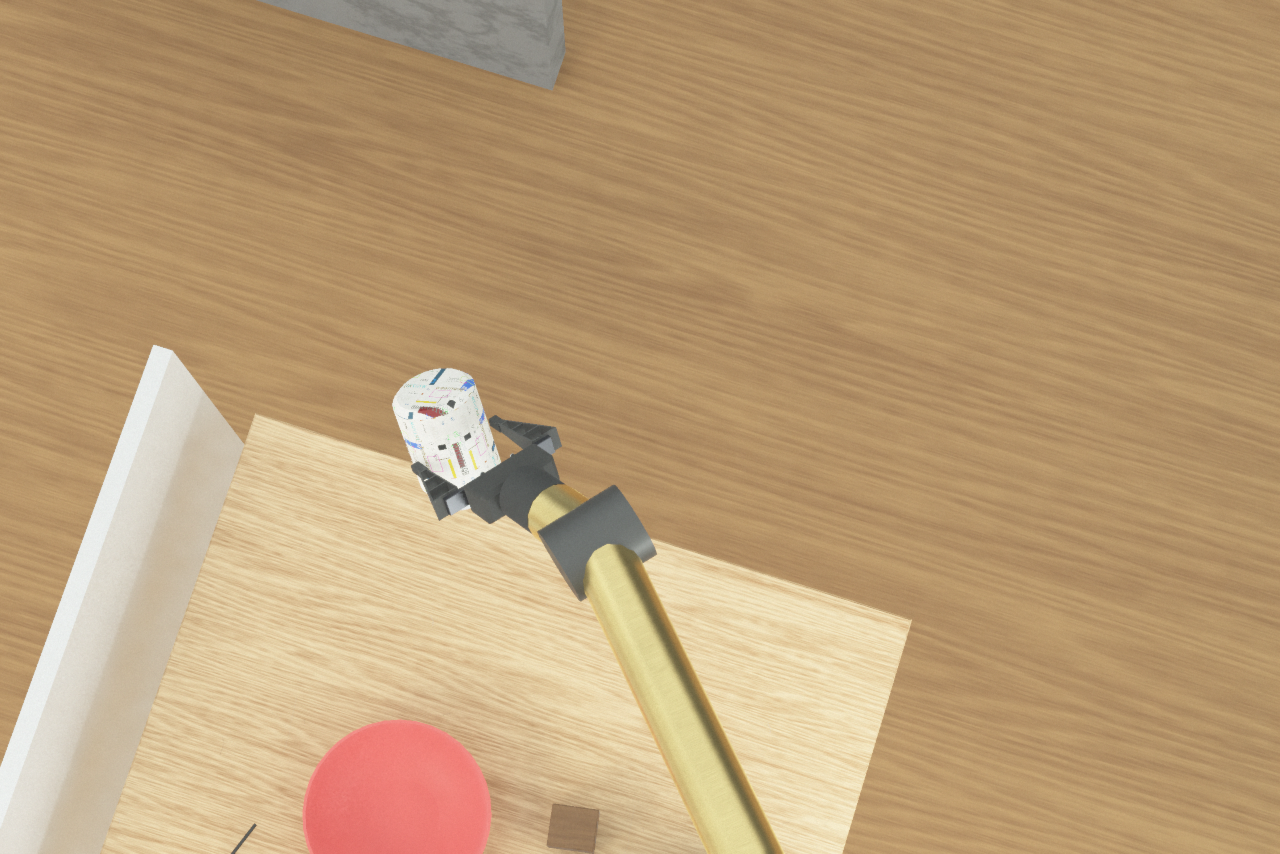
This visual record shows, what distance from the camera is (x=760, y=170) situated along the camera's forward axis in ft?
12.416

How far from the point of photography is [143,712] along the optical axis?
3001mm

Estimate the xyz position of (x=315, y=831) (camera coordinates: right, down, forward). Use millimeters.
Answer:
(-323, 402, 2642)

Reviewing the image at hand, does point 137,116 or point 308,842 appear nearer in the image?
point 308,842

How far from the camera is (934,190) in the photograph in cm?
377.9

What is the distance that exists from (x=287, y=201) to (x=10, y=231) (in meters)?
0.394

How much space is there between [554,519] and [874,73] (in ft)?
5.372

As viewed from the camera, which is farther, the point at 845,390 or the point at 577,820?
the point at 845,390

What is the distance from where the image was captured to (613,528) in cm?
230.2

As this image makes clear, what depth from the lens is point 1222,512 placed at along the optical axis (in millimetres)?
3691

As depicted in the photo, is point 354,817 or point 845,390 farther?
point 845,390

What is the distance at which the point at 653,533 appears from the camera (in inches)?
144.98

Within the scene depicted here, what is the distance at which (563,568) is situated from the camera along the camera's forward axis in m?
2.295

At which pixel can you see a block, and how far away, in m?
(573,828), 2.626 m

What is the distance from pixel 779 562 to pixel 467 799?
1088 millimetres

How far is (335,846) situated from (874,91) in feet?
5.235

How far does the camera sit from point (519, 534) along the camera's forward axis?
274.1 centimetres

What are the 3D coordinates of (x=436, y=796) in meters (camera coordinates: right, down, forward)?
(-0.206, 0.373, 2.684)
